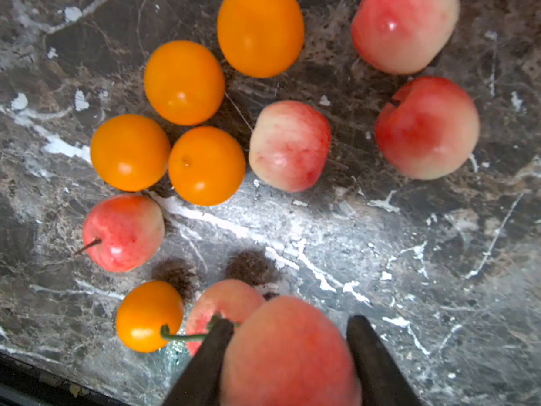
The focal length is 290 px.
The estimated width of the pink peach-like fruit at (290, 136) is 0.030 meters.
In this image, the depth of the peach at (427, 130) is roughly 0.100 meters.
